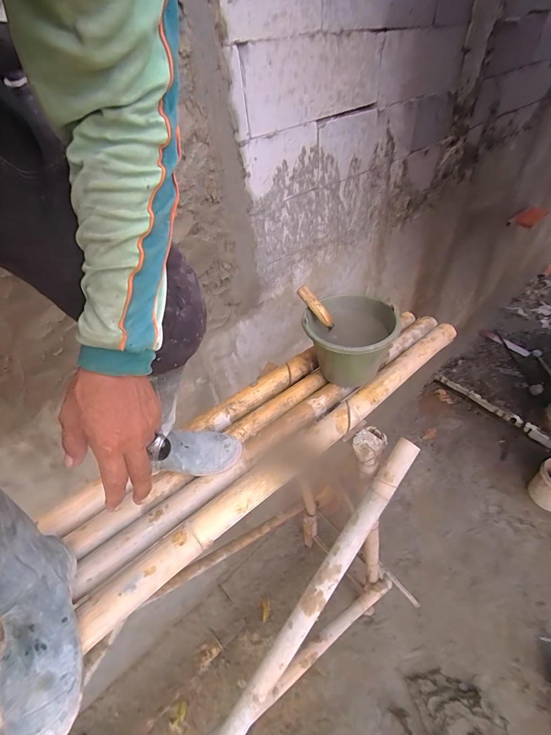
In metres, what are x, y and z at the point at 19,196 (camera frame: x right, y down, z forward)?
(-0.269, -0.180, 0.349)

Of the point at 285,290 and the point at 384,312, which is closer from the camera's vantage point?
the point at 384,312

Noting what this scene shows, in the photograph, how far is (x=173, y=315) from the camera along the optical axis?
1.375 ft

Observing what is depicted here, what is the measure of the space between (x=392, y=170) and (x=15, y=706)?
1.87 meters

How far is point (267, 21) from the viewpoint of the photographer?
0.84 meters

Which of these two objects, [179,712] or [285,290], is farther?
[179,712]

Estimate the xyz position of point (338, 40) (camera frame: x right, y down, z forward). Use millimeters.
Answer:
(186, -964, 980)

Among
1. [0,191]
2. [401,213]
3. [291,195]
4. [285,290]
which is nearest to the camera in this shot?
[0,191]

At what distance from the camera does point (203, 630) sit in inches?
89.02

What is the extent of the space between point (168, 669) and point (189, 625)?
0.24 metres

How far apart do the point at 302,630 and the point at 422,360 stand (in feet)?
2.57

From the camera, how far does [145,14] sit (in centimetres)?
22.2

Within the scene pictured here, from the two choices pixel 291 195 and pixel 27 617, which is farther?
pixel 291 195

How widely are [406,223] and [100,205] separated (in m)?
1.74

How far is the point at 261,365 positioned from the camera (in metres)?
1.50

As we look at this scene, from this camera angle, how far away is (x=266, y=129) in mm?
970

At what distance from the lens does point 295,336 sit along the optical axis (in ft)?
5.33

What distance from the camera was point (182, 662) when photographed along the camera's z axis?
2151mm

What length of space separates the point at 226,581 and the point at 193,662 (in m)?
0.48

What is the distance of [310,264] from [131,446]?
117.5 cm

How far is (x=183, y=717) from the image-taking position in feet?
6.60

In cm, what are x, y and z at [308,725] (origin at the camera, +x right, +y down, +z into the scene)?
(19.9, 213.3, 198.1)

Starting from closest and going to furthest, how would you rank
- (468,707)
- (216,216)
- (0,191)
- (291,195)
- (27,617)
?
(0,191)
(27,617)
(216,216)
(291,195)
(468,707)
